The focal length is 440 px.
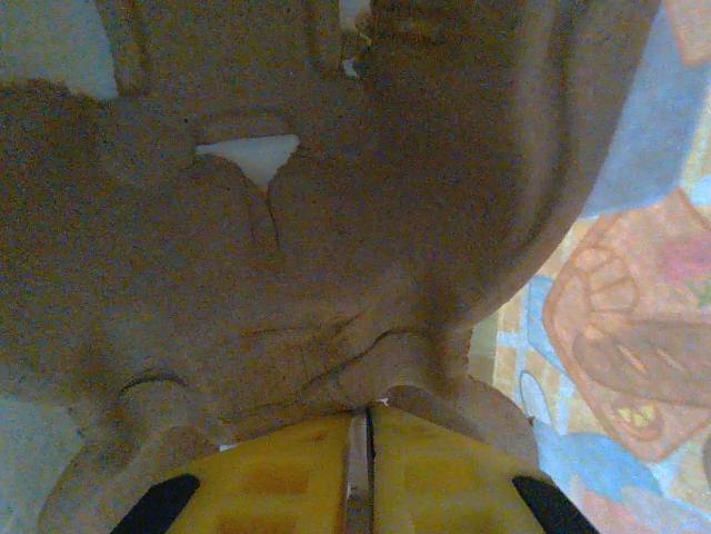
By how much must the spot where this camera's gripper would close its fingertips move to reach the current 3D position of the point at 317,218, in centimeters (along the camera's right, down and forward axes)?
(-0.9, -4.7, 1.3)

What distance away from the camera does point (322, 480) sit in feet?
0.207

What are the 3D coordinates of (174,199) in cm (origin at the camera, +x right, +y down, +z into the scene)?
(-4.0, -1.6, 10.0)

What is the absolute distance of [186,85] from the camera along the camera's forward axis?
0.333ft

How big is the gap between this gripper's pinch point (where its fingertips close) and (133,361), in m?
0.051

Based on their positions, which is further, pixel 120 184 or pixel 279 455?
pixel 120 184

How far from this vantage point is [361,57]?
0.350 feet

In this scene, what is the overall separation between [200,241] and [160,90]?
1.46 inches

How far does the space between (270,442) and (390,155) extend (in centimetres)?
7.2

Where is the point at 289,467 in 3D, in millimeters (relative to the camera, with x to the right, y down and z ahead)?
(-10, 32, 70)

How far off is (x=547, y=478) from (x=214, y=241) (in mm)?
78

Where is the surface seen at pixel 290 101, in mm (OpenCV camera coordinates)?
(-15, -40, 106)

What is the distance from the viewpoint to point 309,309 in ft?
0.321

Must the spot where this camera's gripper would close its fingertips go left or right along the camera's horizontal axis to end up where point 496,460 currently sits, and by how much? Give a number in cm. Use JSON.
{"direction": "right", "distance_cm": 2.1}

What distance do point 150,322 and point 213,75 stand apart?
0.059 m

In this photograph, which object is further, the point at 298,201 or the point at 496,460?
the point at 298,201

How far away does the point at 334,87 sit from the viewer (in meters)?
0.108

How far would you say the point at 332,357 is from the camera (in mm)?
104

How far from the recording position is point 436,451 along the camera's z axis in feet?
0.232

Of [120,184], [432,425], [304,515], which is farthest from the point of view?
[120,184]

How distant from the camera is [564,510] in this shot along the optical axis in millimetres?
55

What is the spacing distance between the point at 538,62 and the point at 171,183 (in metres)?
0.082

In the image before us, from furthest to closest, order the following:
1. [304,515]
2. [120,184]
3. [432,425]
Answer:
[120,184] > [432,425] > [304,515]

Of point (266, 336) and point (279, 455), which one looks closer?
point (279, 455)

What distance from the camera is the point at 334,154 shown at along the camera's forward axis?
0.111 metres

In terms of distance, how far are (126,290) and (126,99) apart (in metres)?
0.045
